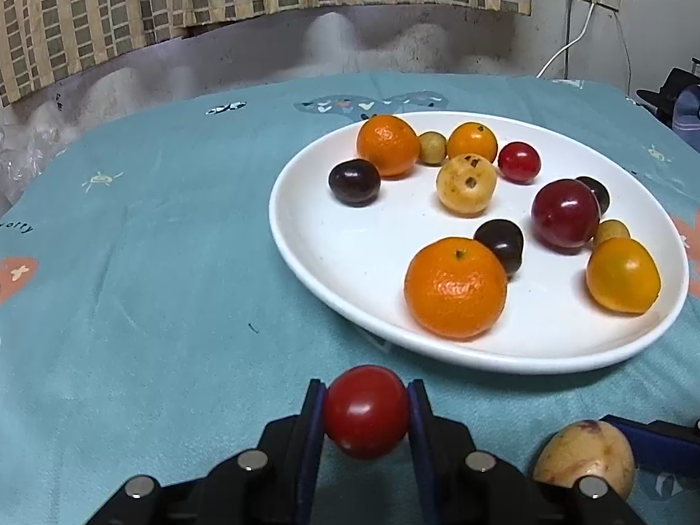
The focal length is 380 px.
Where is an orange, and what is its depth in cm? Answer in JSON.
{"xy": [455, 278], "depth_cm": 14.7}
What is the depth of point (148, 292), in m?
0.20
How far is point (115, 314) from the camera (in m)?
0.18
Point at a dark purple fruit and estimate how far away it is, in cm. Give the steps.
Pixel: (356, 181)
Edge pixels: (328, 182), (380, 182)
Apparent size = 380 - 328 = 52 px
Real size ≈ 3.3 cm
Depth = focal length × real size / apparent size = 380 × 3.3 / 52 = 24.1 cm
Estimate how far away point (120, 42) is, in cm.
58.4
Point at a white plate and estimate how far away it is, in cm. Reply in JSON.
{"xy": [352, 256], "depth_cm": 20.6}
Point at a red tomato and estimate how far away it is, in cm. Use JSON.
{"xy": [365, 406], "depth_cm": 10.5}
